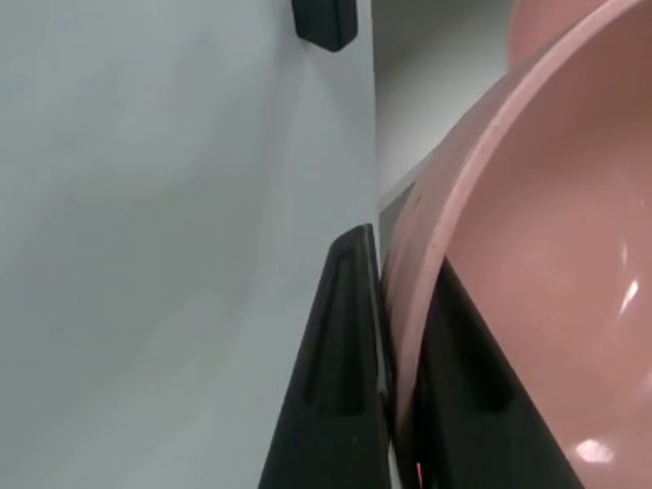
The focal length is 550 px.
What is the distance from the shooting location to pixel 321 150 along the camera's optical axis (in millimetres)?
266

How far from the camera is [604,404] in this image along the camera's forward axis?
148mm

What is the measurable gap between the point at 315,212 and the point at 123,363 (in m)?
0.119

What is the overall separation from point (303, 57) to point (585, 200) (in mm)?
126

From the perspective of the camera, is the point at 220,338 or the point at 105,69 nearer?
the point at 105,69

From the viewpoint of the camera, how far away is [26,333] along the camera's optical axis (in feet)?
0.646

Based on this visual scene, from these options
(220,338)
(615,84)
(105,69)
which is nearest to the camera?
(615,84)

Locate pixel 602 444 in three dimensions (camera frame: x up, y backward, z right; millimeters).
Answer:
(-55, -145, 76)

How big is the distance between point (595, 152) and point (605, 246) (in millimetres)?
27

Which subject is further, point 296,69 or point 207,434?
point 207,434

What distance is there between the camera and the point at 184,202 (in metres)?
0.218

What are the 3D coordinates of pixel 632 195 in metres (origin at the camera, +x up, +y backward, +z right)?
(0.013, -0.145, 0.082)

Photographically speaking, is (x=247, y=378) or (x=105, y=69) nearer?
(x=105, y=69)

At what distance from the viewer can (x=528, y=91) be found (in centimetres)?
8.8

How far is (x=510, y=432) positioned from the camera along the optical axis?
71mm

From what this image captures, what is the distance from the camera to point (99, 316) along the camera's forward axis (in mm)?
219

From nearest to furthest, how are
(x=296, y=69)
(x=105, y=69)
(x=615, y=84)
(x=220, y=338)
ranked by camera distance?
(x=615, y=84) < (x=105, y=69) < (x=296, y=69) < (x=220, y=338)

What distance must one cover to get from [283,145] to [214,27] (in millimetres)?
67

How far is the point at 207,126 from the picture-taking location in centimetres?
20.5

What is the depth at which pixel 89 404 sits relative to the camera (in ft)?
0.802

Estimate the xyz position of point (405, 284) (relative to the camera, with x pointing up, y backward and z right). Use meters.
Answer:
(-0.007, -0.089, 0.013)
